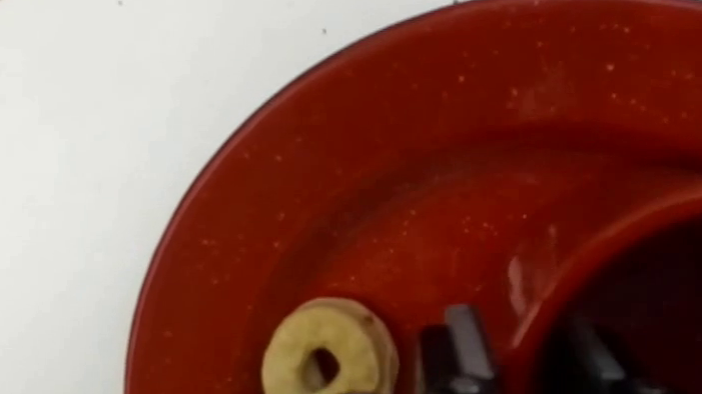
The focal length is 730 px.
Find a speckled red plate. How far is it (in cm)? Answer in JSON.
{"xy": [363, 195], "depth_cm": 22.6}
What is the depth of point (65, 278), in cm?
25.9
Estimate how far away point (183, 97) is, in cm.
23.9
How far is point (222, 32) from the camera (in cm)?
23.3
